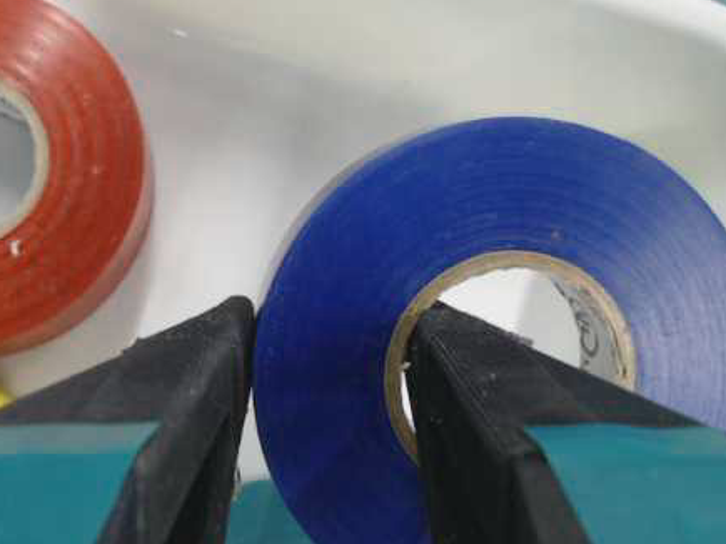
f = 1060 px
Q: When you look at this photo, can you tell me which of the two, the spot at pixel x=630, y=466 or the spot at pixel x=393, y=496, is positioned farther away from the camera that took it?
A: the spot at pixel x=393, y=496
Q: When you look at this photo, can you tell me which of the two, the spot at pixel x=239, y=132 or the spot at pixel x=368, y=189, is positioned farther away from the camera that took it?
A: the spot at pixel x=239, y=132
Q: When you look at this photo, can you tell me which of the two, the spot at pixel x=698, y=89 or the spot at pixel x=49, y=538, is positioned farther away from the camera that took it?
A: the spot at pixel x=698, y=89
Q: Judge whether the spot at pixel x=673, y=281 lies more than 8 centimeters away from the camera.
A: yes
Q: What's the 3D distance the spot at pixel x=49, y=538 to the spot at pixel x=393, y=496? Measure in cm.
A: 7.0 centimeters
